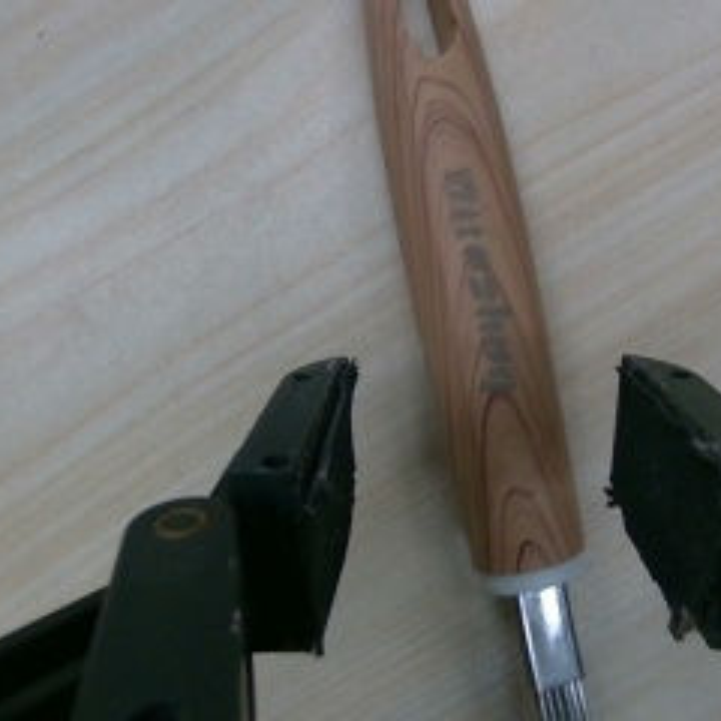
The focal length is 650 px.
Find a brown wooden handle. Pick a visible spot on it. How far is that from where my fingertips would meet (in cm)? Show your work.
Where the fingertips would meet: pixel (491, 398), depth ~ 11.2 cm
Brown wooden handle: pixel (452, 181), depth ~ 11.6 cm
Ahead = object depth - fingertip depth = 11.6 - 11.2 = 0.4 cm
Right of the fingertips ~ -0.7 cm
Down from the fingertips ~ -3.8 cm
Straight-line distance = sqrt(ahead**2 + right**2 + down**2) = sqrt(0.4**2 + (-0.7)**2 + (-3.8)**2) = 3.9 cm
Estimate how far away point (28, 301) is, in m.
0.13
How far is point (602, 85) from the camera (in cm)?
12.7
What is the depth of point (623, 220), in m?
0.13
